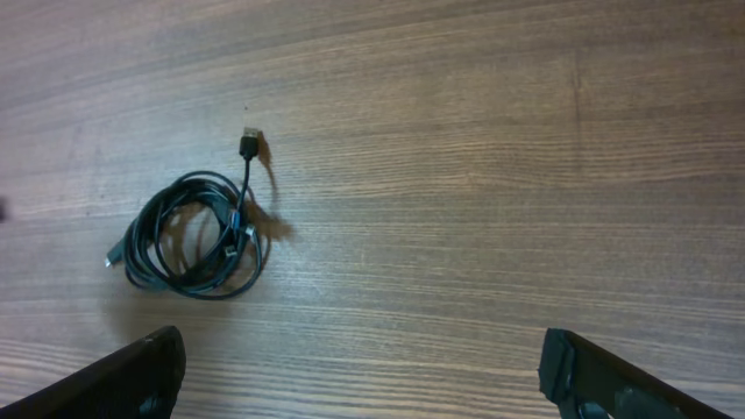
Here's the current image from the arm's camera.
Q: how far do the fingers have to go forward to get to the small plug at (249, 140)
A: It's 24.4 cm.
Q: You're trying to reach the small plug at (249, 140). Move left or right?
A: For the small plug at (249, 140), it's left.
